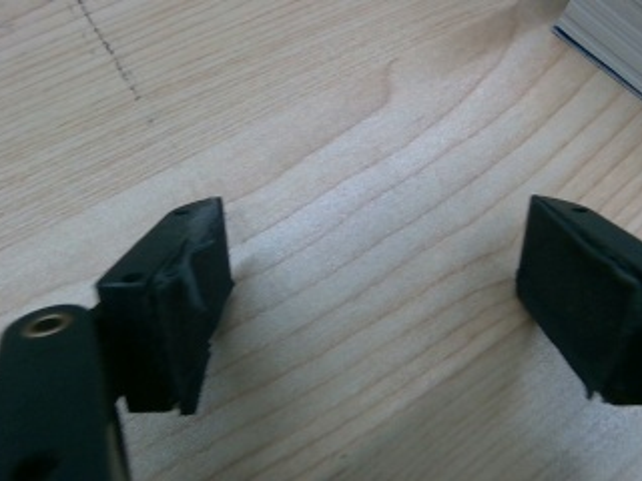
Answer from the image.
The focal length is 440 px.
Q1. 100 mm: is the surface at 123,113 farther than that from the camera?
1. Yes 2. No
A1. 1

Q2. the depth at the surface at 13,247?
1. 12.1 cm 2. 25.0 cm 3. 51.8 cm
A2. 1

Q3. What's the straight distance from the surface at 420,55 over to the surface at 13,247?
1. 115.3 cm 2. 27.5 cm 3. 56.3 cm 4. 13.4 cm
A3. 4

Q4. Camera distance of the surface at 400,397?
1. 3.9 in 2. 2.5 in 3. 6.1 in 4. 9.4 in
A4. 1

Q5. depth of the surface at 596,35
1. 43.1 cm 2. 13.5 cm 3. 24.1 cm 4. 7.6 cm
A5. 2

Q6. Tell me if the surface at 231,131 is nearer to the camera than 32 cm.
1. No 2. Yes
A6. 2

